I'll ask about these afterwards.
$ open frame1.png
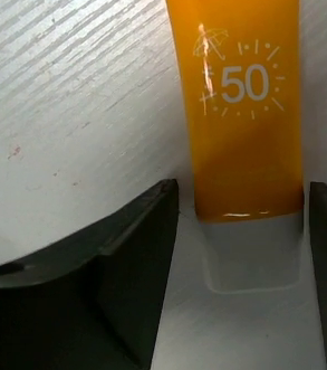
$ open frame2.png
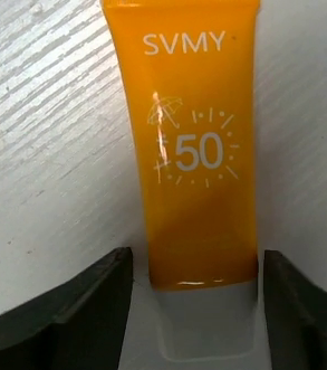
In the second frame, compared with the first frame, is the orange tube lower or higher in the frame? lower
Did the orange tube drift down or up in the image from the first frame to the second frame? down
